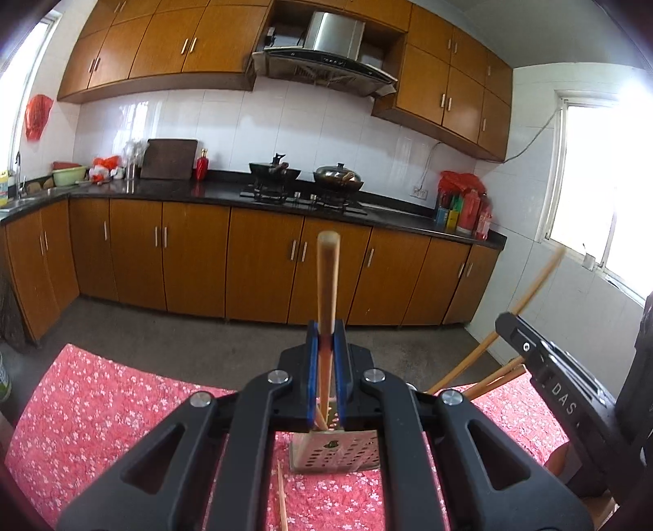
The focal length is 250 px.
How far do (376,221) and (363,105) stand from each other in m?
0.986

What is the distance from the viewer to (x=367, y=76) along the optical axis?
3.774 feet

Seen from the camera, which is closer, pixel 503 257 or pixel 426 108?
pixel 426 108

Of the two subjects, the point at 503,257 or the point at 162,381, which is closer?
the point at 162,381

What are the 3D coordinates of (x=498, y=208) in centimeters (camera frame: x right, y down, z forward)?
(145.7, -48.8, 170.7)

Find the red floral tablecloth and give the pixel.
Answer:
(102, 409)

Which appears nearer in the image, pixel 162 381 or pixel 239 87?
pixel 162 381

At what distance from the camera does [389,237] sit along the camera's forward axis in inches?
55.75

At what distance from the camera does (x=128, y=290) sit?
47.25 inches

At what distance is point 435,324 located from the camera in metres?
1.818

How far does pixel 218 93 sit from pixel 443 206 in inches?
77.44

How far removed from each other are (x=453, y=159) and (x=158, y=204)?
2.274m

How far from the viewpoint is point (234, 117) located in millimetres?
1458

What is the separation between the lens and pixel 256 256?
4.263ft

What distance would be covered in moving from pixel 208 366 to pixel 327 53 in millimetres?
1789

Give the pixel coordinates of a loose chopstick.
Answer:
(282, 498)

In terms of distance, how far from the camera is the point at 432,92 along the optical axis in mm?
1286

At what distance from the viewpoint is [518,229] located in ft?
4.925

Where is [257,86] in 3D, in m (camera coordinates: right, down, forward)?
(-0.484, -1.277, 1.395)

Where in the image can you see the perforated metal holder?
(336, 451)
